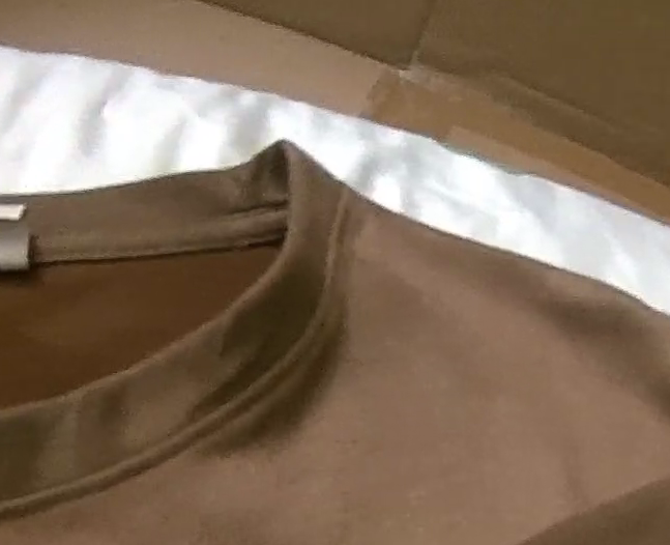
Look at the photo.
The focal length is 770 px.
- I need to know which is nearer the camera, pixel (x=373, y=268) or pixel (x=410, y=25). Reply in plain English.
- Pixel (x=373, y=268) is closer.
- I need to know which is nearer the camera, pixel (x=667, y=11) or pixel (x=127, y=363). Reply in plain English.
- Pixel (x=127, y=363) is closer.
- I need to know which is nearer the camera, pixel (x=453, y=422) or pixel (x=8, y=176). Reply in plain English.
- Pixel (x=453, y=422) is closer.
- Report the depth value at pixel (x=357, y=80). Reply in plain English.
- I'd say 37.5 cm.
